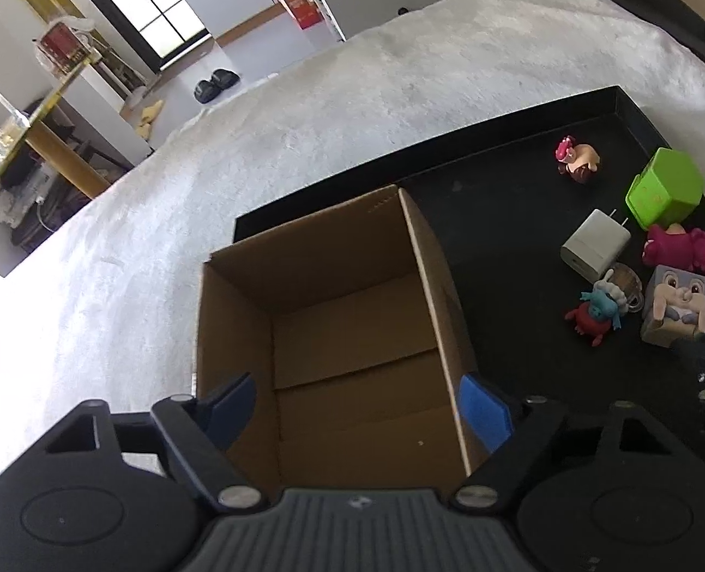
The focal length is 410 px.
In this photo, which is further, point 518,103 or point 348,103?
point 348,103

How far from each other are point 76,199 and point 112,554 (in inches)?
60.28

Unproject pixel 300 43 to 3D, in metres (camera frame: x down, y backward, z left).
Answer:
(-1.180, -1.716, 0.256)

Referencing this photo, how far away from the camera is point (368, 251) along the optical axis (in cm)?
27.5

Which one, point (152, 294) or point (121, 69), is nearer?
point (152, 294)

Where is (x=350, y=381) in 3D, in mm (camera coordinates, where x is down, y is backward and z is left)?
(67, -281, 2)

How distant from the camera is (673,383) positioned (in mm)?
193

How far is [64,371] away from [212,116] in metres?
0.491

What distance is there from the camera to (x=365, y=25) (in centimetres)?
131.4

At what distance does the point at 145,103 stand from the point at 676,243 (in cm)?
292.9

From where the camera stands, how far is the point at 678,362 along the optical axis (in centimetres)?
19.7

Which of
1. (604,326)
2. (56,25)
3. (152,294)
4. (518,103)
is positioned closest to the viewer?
(604,326)

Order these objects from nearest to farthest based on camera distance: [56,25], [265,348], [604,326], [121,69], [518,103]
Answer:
[604,326], [265,348], [518,103], [56,25], [121,69]

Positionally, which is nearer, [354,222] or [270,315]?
[354,222]

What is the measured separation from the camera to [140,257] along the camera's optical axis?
0.521 m

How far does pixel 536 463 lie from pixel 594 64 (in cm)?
45.8

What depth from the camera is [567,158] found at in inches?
10.58

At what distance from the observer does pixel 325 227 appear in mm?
255

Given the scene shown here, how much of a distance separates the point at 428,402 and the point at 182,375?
24.2 cm

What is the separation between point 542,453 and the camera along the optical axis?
0.071 m

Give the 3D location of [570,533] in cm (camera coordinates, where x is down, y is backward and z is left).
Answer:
(3.8, -4.7, -3.3)

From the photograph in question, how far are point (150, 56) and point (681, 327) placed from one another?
3.367m

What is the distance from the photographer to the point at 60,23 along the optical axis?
2.154 feet
